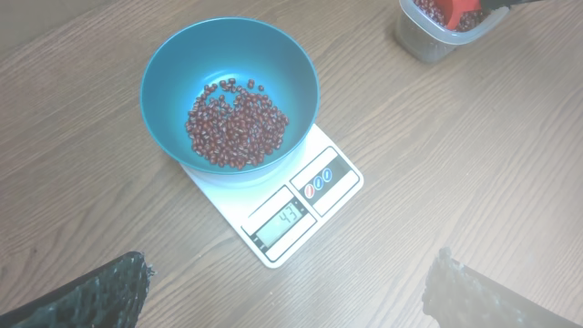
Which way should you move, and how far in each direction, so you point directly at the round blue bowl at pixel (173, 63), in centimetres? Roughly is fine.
left by 12 cm, up by 3 cm
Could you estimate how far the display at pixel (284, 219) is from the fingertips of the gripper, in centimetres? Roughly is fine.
approximately 23 cm
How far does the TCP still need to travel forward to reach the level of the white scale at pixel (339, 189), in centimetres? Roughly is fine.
approximately 23 cm
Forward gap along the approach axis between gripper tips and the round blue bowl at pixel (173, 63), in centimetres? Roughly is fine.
approximately 25 cm
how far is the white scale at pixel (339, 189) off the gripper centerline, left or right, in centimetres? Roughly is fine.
right by 5 cm
